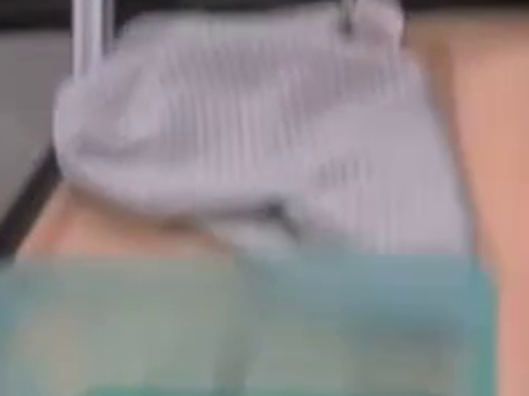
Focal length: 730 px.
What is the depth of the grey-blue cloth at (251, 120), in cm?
40.2
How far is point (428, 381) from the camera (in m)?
0.293
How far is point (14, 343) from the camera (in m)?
0.282
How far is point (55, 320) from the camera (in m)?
0.285
